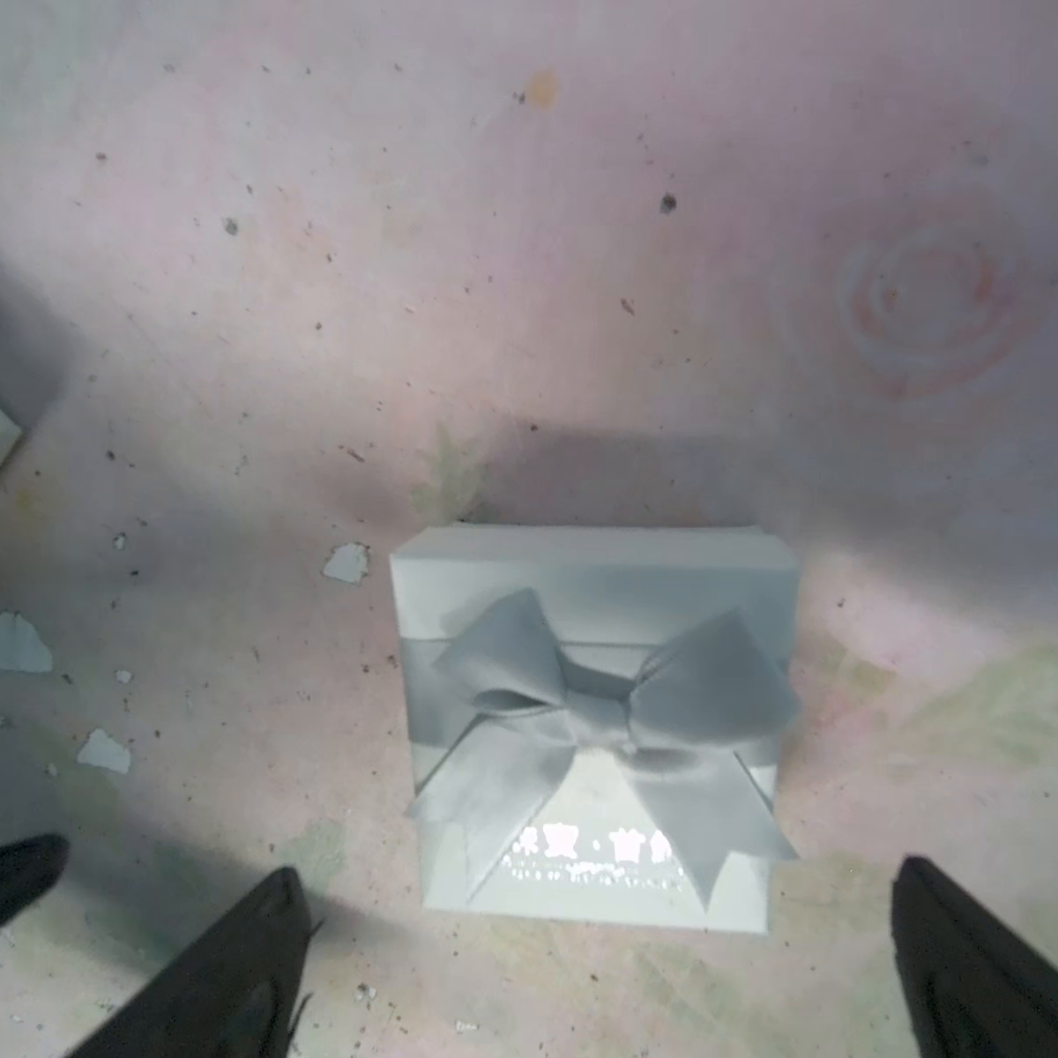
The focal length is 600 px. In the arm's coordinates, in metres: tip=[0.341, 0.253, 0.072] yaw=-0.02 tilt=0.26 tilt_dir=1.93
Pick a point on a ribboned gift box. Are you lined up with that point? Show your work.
Ribboned gift box: pixel (533, 611)
Spot straight below the gripper: (601, 791)
Error right in the image ≈ -0.013 m
Error up in the image ≈ 0.035 m
Image right, in the arm's axes = (cos(yaw), sin(yaw)) = (cos(-0.02), sin(-0.02)) = (1.000, -0.020)
Image up, in the arm's axes = (-sin(yaw), cos(yaw)) = (0.020, 1.000)
Move = error right × image right + error up × image up = -0.013 × (1.000, -0.020) + 0.035 × (0.020, 1.000) = (-0.012, 0.035) m
New position = tip + move = (0.341, 0.253) + (-0.012, 0.035) = (0.329, 0.288) m
Distance to move = √((-0.012)² + 0.035²) = 0.037 m
Lined up (within 0.02 m)? 0.037 ≥ 0.02, so no
